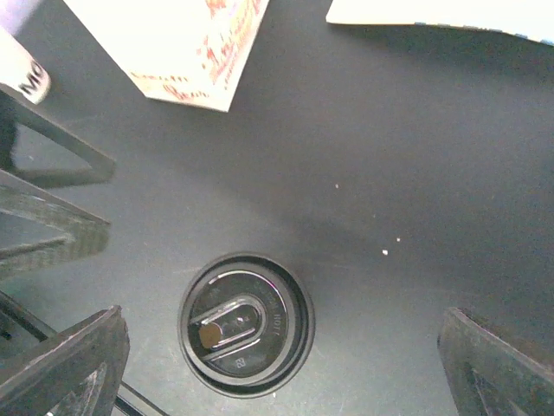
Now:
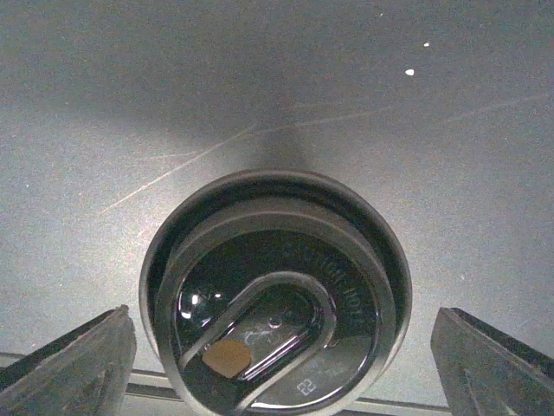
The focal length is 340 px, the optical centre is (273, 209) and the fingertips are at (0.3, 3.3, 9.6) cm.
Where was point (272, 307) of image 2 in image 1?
[240, 313]
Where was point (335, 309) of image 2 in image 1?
[267, 323]
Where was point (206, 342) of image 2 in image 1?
[205, 317]
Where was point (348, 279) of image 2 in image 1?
[278, 309]
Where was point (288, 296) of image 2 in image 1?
[249, 309]
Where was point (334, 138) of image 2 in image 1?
[327, 275]
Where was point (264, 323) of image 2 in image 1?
[234, 320]
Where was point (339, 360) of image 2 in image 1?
[262, 352]
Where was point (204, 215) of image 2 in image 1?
[228, 262]
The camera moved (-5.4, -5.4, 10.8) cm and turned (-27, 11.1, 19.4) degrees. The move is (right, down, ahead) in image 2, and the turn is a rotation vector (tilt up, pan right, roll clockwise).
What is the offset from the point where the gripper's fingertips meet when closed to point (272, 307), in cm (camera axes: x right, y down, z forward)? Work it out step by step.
Same point in image 1: (240, 313)
Lens distortion: small
Without the rotation = (240, 313) rotated by (27, -11.1, -19.4) degrees = (184, 169)
Disparity in y = 169 - 307 = -138 px
Pixels from centre = 169 - 209 = -40 px
Depth = (focal length × move down - pixels from centre × move ahead) / disparity = (340 × (-5.4) - (-40) × 10.8) / (-138) = (-1836 - (-432)) / (-138) = -1404 / (-138) = 10.2 cm
Right of the camera = (x - centre x) × depth / focal length = (272 - 273) × 10.2 / 340 = 0.0 cm
Down from the camera = (y - centre y) × depth / focal length = (307 - 209) × 10.2 / 340 = 2.9 cm
Offset = (right, down, depth) - fingertips = (0.0, 2.9, 10.2) - (0.3, 3.3, 9.6) = (-0.3, -0.4, 0.6) cm
Would closing now pinch that exact spot? maybe
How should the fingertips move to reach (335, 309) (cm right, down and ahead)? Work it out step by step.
Same point in image 1: (267, 323)
Lens distortion: small
Without the rotation = (267, 323) rotated by (27, -11.1, -19.4) degrees = (212, 168)
Disparity in y = 168 - 309 = -141 px
Pixels from centre = 168 - 209 = -41 px
Depth = (focal length × move down - pixels from centre × move ahead) / disparity = (340 × (-5.4) - (-41) × 10.8) / (-141) = (-1836 - (-442.8)) / (-141) = -1393.2 / (-141) = 9.9 cm
Right of the camera = (x - centre x) × depth / focal length = (335 - 273) × 9.9 / 340 = 1.8 cm
Down from the camera = (y - centre y) × depth / focal length = (309 - 209) × 9.9 / 340 = 2.9 cm
Offset = (right, down, depth) - fingertips = (1.8, 2.9, 9.9) - (0.3, 3.3, 9.6) = (1.5, -0.4, 0.3) cm
Would closing now pinch that exact spot? maybe
